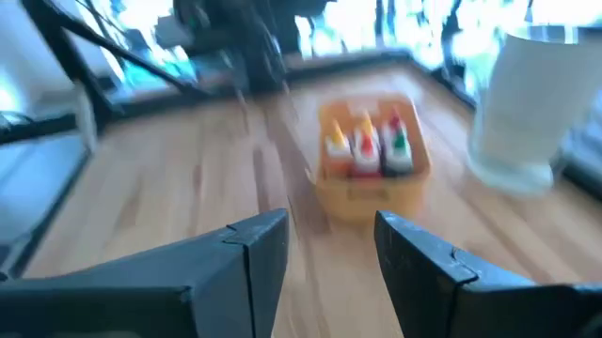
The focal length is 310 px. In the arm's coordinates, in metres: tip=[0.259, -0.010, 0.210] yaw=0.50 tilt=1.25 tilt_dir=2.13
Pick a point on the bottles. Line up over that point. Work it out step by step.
Bottles: at (370, 142)
Where the gripper would land: below the picture
Error right in the picture ≈ 0.041 m
Error up in the picture ≈ 0.209 m
Picture right, in the arm's axes = (cos(yaw), sin(yaw)) = (cos(0.50), sin(0.50)) = (0.878, 0.479)
Picture up, in the arm's axes = (-sin(yaw), cos(yaw)) = (-0.479, 0.878)
Move = error right × picture right + error up × picture up = 0.041 × (0.878, 0.479) + 0.209 × (-0.479, 0.878) = (-0.064, 0.203) m
Goal = tip + move = (0.259, -0.010) + (-0.064, 0.203) = (0.195, 0.193) m
Length of the move = √((-0.064)² + 0.203²) = 0.213 m
Lined up to begin with (within 0.02 m)? 0.213 ≥ 0.02, so no
